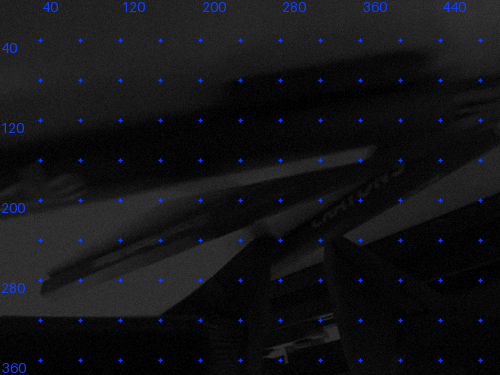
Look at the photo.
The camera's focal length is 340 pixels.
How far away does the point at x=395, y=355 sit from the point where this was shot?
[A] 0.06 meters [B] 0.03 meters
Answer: [A]
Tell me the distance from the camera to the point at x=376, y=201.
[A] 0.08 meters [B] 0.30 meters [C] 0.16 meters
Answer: [A]
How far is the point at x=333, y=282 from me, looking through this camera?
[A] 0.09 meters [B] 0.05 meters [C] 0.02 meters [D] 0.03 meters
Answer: [A]
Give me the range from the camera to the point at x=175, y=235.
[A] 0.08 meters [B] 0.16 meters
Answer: [A]
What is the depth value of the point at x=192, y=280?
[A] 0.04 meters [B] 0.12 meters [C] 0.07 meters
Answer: [B]
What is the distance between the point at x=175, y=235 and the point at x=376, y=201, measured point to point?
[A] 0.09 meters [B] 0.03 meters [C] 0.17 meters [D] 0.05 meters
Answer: [D]
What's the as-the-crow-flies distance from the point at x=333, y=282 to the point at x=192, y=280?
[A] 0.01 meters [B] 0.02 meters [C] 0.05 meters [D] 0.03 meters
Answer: [C]
